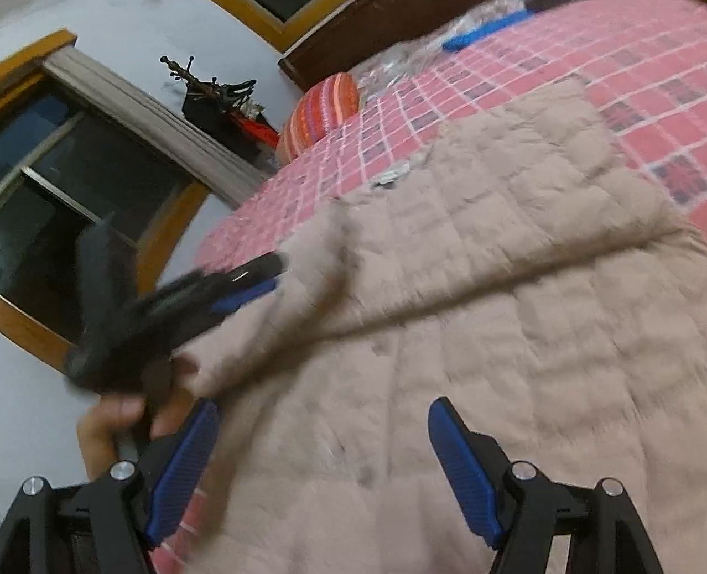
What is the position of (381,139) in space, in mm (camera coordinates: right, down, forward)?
(50, -246, 524)

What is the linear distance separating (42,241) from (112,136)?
0.88m

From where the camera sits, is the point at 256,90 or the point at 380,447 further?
the point at 256,90

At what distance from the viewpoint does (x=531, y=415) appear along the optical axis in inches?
5.78

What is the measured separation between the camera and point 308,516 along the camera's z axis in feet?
0.64

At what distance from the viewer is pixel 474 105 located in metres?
0.39

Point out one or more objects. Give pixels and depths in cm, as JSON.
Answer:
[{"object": "jacket", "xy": [461, 342], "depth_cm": 20.3}]

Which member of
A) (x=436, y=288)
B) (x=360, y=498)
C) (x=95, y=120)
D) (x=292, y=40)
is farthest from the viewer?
(x=292, y=40)

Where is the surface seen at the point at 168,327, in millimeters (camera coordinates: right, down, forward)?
(-103, 21, 168)

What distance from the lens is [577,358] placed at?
14.6 centimetres

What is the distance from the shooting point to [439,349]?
21.2cm

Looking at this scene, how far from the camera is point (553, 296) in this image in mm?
175

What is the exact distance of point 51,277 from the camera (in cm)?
122.4

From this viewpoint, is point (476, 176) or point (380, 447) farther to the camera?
point (476, 176)

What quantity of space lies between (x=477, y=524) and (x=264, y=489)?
0.756 feet

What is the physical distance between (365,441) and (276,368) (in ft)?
0.47

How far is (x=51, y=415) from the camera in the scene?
0.96 m

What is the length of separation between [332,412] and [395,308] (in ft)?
0.30
